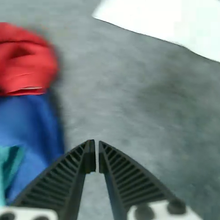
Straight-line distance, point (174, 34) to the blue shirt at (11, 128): 23 cm.
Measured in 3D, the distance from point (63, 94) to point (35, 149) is 10 cm.
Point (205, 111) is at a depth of 25 cm.
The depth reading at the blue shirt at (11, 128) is 22 cm.
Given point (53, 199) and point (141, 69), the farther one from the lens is point (141, 69).
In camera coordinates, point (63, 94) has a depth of 30 cm.
